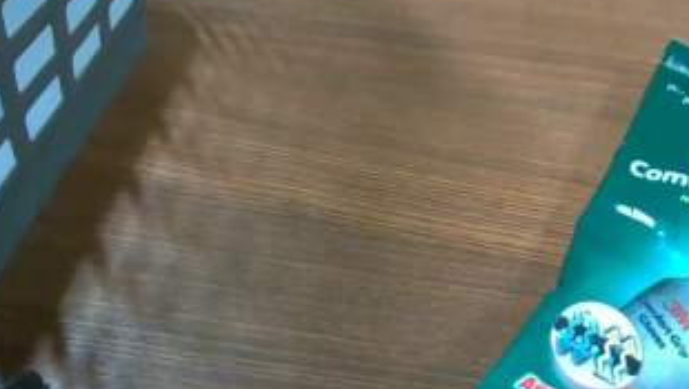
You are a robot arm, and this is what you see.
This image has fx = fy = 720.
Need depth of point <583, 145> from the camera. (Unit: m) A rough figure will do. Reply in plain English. From where the picture was taken, point <583, 145> is about 0.34 m away.
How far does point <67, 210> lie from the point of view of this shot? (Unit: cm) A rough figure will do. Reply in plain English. Seen from the camera, point <67, 210> lies at a depth of 32 cm.
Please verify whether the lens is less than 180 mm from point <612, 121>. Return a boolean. False
